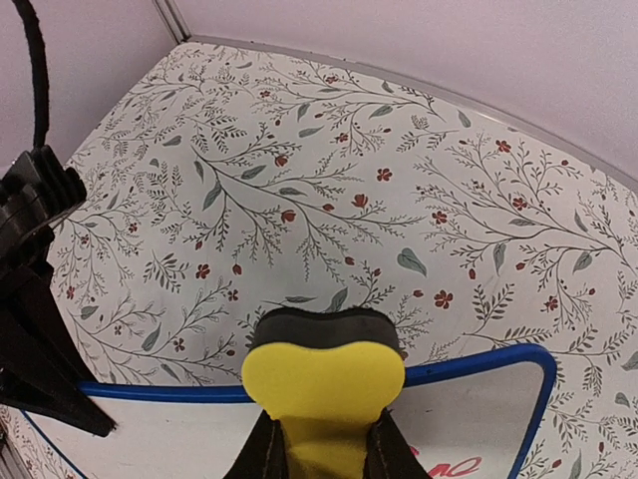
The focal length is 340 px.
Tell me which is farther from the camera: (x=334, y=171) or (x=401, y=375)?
(x=334, y=171)

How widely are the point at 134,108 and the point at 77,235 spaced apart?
0.24 metres

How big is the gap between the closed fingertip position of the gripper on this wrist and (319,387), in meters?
0.03

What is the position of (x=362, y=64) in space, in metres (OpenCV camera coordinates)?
(0.060, -0.250, 0.444)

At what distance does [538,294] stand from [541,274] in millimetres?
20

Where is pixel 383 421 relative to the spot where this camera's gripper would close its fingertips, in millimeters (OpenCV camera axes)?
(15, -4, -13)

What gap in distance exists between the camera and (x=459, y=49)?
0.34 m

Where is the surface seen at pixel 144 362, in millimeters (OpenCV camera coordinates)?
(-182, 128, 302)

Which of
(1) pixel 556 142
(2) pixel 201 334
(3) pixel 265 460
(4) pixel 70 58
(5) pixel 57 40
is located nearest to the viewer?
(3) pixel 265 460

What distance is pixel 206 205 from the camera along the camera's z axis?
0.37 meters

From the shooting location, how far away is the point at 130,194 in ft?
1.32

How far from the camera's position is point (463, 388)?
10.3 centimetres

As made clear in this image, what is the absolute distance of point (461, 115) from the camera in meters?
0.36

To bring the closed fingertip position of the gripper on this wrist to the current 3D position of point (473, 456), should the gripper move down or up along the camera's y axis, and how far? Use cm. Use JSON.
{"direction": "down", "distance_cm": 4.5}

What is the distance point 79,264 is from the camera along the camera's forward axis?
1.216 feet

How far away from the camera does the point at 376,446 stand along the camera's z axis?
0.240 feet

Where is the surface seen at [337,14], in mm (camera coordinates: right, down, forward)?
(23, -307, 398)

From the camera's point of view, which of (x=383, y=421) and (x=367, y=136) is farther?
(x=367, y=136)

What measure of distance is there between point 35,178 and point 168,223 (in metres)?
0.30

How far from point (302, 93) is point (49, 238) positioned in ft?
1.18

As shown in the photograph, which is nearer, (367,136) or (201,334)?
(201,334)

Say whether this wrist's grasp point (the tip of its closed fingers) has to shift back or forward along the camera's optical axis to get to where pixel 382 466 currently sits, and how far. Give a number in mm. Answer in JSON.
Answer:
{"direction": "back", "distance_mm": 28}

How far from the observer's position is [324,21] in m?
0.42

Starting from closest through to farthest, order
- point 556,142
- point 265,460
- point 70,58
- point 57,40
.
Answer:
point 265,460
point 556,142
point 57,40
point 70,58

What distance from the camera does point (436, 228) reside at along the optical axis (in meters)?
0.31

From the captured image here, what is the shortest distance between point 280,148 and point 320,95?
0.10 metres
